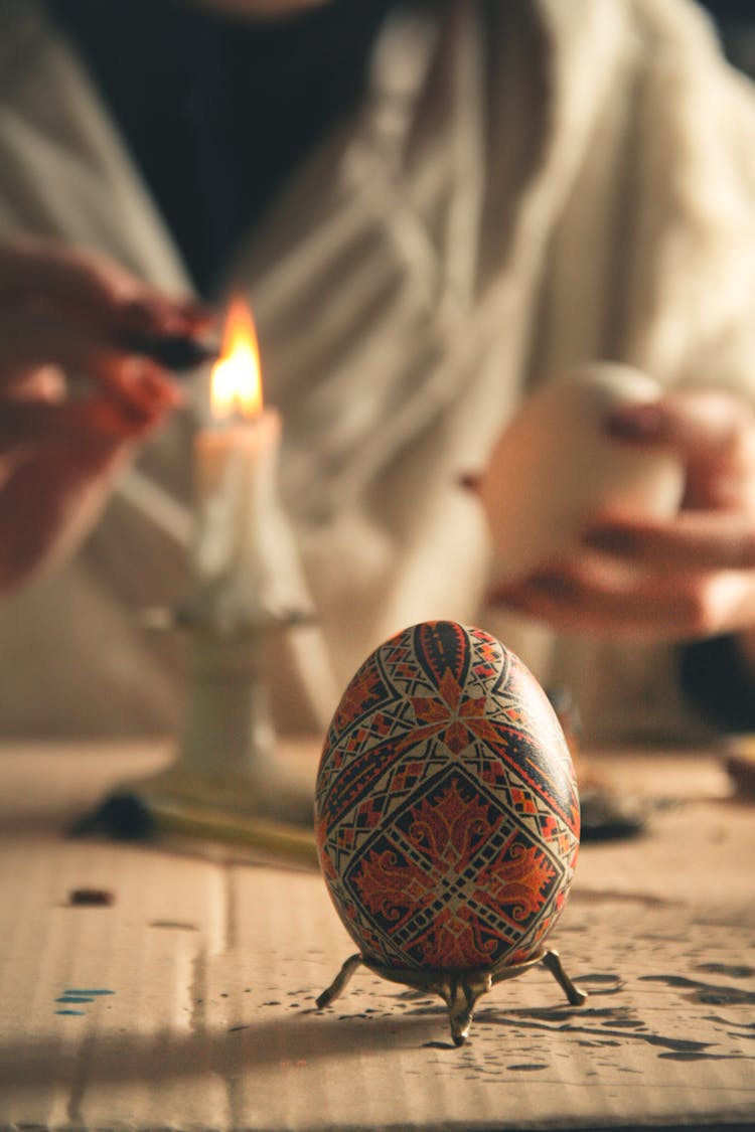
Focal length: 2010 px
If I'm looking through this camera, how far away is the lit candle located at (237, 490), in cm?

Roughly 49.8 cm

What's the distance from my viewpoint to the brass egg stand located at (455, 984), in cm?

Roughly 33.8 cm

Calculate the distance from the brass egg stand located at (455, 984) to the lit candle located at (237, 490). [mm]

Roughly 189 mm

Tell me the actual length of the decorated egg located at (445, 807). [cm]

Roughly 6.3 cm

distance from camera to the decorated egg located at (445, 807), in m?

Roughly 0.337 m

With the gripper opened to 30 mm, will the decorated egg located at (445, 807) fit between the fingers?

No

